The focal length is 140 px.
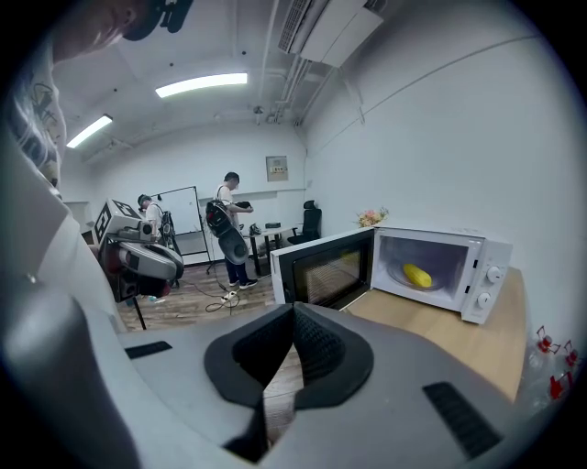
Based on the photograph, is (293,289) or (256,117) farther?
(256,117)

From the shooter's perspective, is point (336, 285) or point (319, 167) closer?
point (336, 285)

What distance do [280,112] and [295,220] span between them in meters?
2.412

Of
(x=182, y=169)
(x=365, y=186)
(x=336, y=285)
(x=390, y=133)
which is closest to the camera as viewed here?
(x=336, y=285)

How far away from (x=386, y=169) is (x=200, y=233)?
10.856 ft

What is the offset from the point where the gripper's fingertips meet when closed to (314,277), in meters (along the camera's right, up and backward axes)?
(0.057, -0.052, -0.226)

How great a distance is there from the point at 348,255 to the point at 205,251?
10.203 feet

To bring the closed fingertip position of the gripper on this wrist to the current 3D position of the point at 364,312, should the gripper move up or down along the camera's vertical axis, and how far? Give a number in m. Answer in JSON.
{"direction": "down", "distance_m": 0.197}

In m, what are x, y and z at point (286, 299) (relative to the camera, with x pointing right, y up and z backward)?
(-0.016, -0.144, -0.293)

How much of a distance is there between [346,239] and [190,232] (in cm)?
310.0

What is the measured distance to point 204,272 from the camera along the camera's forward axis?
2.408 meters

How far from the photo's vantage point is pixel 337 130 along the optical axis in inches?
70.05

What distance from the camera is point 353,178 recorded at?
5.582 ft

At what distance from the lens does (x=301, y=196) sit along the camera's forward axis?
10.336 ft

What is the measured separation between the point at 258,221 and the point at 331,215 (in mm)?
1536

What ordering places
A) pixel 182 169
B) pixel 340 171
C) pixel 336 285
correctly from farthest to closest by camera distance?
pixel 182 169 → pixel 340 171 → pixel 336 285

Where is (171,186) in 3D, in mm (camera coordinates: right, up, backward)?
(-2554, 1009, -2242)

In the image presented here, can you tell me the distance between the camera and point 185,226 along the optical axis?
2421mm

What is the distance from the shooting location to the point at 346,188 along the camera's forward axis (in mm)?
1890

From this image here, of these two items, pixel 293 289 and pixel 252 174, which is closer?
pixel 293 289

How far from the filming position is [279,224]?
241.6 centimetres

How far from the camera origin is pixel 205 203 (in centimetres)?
254.2

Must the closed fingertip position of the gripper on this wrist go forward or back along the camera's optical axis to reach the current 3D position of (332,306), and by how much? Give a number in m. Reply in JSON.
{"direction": "forward", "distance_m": 0.271}

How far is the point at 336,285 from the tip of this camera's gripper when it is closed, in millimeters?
325

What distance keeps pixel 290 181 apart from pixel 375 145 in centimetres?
204.1

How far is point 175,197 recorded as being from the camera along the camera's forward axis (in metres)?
2.256

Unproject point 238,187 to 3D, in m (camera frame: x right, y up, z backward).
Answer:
(-1.142, 0.990, -2.693)
